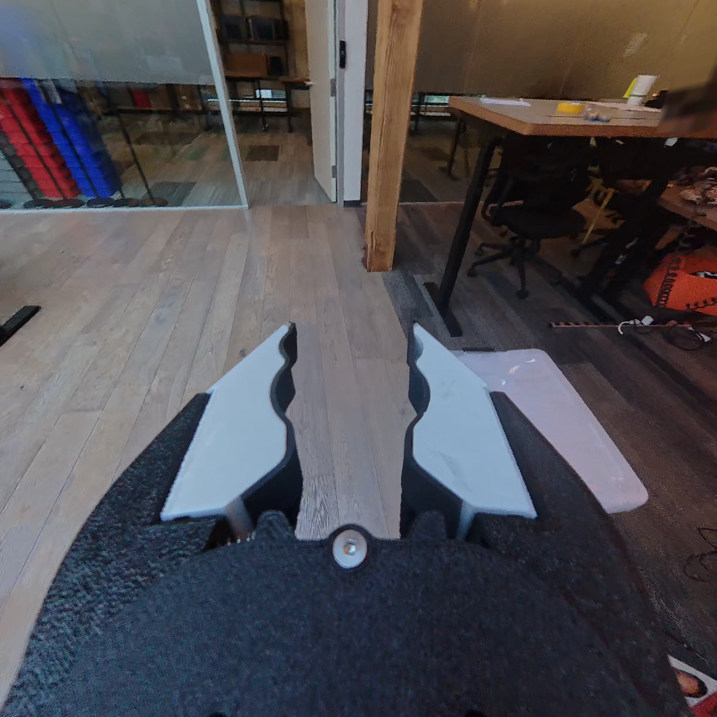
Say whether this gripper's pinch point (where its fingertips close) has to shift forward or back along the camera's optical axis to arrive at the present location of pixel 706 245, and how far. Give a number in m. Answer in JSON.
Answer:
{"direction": "forward", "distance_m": 1.894}

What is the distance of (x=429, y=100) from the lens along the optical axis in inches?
112.67

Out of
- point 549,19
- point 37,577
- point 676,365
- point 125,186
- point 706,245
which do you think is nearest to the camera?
point 37,577

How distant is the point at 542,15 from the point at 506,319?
2541 mm

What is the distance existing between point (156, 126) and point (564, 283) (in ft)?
18.042

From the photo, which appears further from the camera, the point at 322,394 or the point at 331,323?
the point at 331,323

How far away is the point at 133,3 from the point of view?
2.052 metres

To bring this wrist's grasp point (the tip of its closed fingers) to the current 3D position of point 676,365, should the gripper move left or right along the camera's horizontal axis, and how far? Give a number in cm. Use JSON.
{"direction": "right", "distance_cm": 180.0}

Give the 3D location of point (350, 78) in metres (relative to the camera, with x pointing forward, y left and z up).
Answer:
(2.470, 0.069, 2.298)

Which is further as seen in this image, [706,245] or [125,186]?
[125,186]

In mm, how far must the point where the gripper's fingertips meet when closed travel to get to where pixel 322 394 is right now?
1323

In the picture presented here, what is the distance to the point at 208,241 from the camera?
2.519 meters

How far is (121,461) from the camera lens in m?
1.188

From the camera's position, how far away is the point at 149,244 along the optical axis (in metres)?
2.449

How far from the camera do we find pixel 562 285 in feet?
7.337

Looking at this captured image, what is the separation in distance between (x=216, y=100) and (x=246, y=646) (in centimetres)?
510.4

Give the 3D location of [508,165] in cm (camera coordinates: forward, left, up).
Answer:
(187.4, -93.2, 120.4)

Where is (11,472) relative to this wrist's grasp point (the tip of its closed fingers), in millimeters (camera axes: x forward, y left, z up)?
(988, 1317, -447)

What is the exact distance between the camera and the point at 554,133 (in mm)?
1012

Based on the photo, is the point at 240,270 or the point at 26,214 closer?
the point at 240,270

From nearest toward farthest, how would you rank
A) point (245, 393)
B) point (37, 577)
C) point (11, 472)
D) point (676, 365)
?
point (245, 393) < point (37, 577) < point (11, 472) < point (676, 365)

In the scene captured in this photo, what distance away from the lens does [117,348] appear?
1.614m

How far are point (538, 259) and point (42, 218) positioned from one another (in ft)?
13.875

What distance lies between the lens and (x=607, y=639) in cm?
4.5

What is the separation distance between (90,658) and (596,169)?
8.639 ft

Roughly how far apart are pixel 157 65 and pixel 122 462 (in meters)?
2.902

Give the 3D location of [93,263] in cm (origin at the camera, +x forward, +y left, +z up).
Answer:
(219.8, 193.9, 69.2)
